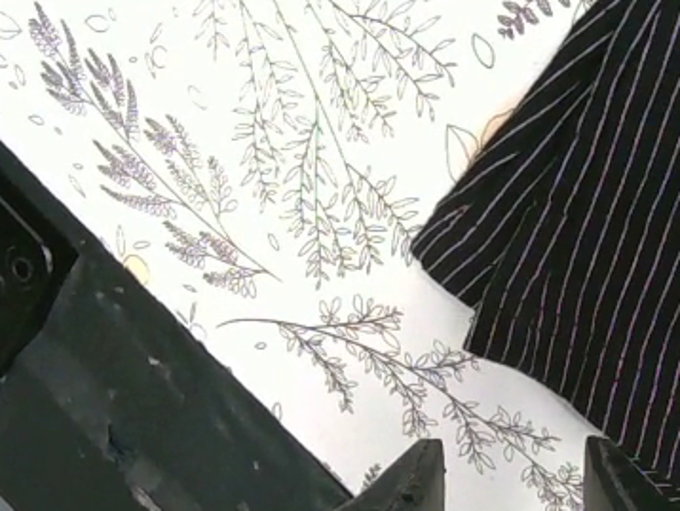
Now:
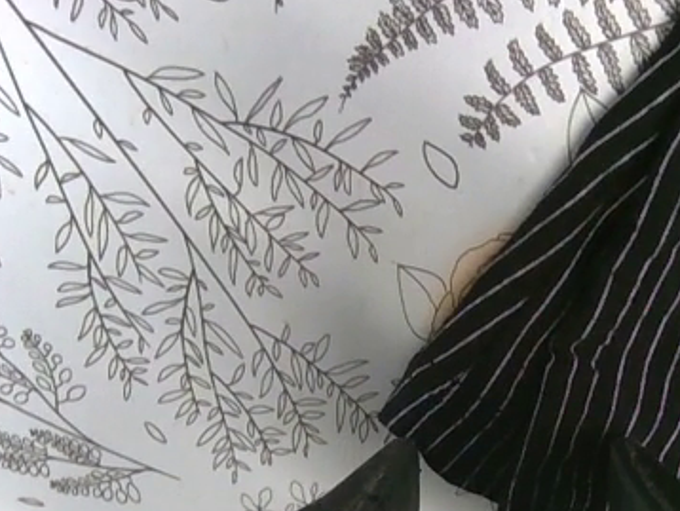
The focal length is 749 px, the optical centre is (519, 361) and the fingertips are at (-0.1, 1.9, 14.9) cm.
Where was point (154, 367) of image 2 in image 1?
[281, 190]
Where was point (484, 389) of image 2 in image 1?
[479, 219]
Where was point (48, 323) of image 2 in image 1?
[224, 152]
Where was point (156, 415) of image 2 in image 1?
[276, 228]
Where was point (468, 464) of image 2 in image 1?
[463, 278]
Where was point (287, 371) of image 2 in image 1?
[364, 202]
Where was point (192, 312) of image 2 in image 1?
[311, 151]
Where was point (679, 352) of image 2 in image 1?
[633, 205]
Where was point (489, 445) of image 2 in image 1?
[481, 267]
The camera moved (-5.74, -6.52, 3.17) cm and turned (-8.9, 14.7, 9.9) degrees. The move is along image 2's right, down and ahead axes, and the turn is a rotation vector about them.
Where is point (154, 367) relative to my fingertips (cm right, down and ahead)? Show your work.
In image 1: (281, 190)
Lens distortion: small
Corrected for the turn = (281, 190) rotated by (8.9, -14.7, -9.9) degrees = (-17, 100)
Parallax in y = 100 − 367 = -267 px
Pixels from centre = 100 − 361 = -261 px
Depth = (focal length × move down − pixels from centre × move ahead) ÷ parallax = (749 × (-6.52) − (-261) × 3.17) ÷ (-267) = (-4883.48 − (-827.37)) ÷ (-267) = -4056.11 ÷ (-267) = 15.2 cm
Right of the camera = (x − centre x) × depth ÷ focal length = (154 − 519) × 15.2 ÷ 749 = -7.4 cm
Down from the camera = (y − centre y) × depth ÷ focal length = (367 − 361) × 15.2 ÷ 749 = 0.1 cm
From the fingertips = (right, down, depth) − fingertips = (-7.4, 0.1, 15.2) − (-0.1, 1.9, 14.9) = (-7.3, -1.8, 0.3) cm
Between the fingers? no
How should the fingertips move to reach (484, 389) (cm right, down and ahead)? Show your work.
In image 1: (479, 219)
Lens distortion: small
Corrected for the turn = (479, 219) rotated by (8.9, -14.7, -9.9) degrees = (236, 110)
Parallax in y = 110 − 389 = -279 px
Pixels from centre = 110 − 361 = -251 px
Depth = (focal length × move down − pixels from centre × move ahead) ÷ parallax = (749 × (-6.52) − (-251) × 3.17) ÷ (-279) = (-4883.48 − (-795.67)) ÷ (-279) = -4087.81 ÷ (-279) = 14.7 cm
Right of the camera = (x − centre x) × depth ÷ focal length = (484 − 519) × 14.7 ÷ 749 = -0.7 cm
Down from the camera = (y − centre y) × depth ÷ focal length = (389 − 361) × 14.7 ÷ 749 = 0.5 cm
From the fingertips = (right, down, depth) − fingertips = (-0.7, 0.5, 14.7) − (-0.1, 1.9, 14.9) = (-0.6, -1.4, -0.2) cm
Between the fingers? maybe
